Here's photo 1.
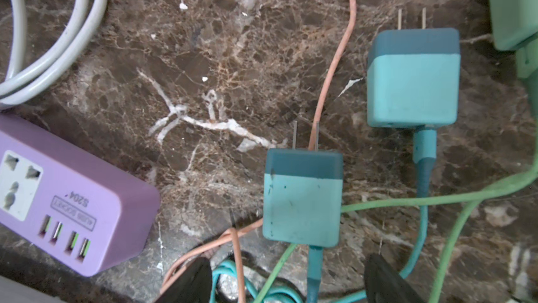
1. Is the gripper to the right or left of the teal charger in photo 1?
left
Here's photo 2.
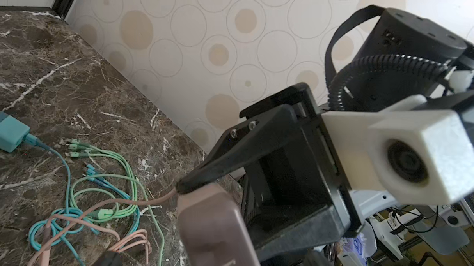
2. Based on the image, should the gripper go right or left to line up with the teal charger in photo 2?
left
